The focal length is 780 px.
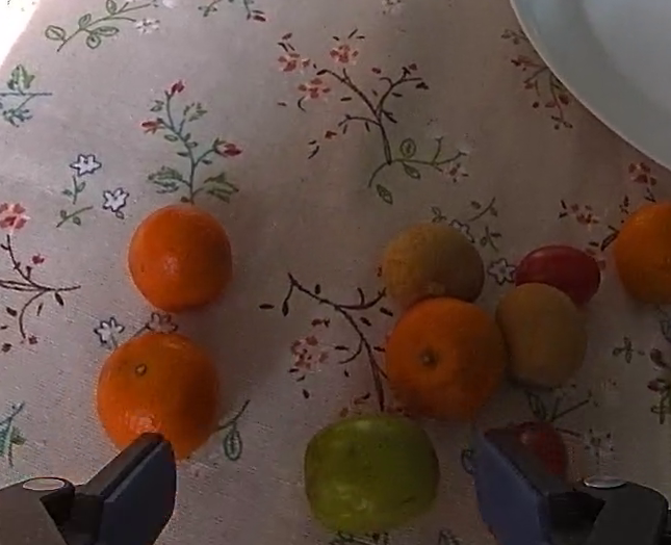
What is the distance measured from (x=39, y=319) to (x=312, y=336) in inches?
3.18

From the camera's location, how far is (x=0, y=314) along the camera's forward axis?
21.6cm

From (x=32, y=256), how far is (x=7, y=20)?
11.7 centimetres

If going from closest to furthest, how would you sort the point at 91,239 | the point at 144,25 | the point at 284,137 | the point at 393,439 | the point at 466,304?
1. the point at 393,439
2. the point at 466,304
3. the point at 91,239
4. the point at 284,137
5. the point at 144,25

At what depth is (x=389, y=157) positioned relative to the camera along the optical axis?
0.257m

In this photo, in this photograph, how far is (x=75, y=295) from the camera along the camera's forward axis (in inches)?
8.74

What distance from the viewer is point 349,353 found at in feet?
0.719

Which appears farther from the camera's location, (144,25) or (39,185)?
(144,25)

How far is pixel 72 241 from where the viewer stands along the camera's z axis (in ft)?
0.760

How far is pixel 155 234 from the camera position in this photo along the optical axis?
0.680ft

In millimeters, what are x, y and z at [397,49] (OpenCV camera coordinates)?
(23, -83, 280)

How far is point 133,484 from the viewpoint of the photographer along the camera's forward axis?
0.119m

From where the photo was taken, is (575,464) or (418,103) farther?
(418,103)

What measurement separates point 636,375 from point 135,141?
178 mm

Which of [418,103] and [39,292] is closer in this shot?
[39,292]

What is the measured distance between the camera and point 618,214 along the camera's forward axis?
253 mm

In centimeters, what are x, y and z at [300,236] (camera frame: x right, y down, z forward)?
(-1.1, -1.1, 24.0)

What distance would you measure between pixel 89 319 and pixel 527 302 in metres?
0.124

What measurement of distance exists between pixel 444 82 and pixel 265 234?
0.306 ft

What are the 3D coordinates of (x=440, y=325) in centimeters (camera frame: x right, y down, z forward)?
(2.7, 1.3, 19.8)

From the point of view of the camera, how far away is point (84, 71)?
0.885 ft

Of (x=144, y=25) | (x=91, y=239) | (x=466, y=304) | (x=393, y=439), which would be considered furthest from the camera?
(x=144, y=25)

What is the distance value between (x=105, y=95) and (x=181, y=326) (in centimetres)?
9.8
